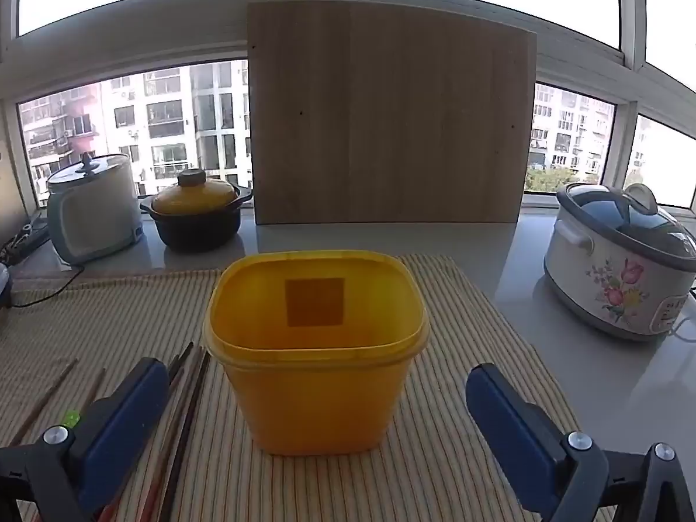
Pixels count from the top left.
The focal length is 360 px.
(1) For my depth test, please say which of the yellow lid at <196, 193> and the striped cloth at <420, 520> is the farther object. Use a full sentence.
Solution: Ranking the yellow lid at <196, 193> and the striped cloth at <420, 520> by depth, the farther comes out as the yellow lid.
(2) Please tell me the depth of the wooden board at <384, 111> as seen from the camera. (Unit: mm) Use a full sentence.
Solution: The range from the camera to the wooden board at <384, 111> is 583 mm.
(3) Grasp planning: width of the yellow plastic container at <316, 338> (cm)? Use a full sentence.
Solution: From the image, the width of the yellow plastic container at <316, 338> is estimated at 12 cm.
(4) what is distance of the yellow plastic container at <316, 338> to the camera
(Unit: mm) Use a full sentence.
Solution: From the viewpoint of this photo, the yellow plastic container at <316, 338> is 322 mm away.
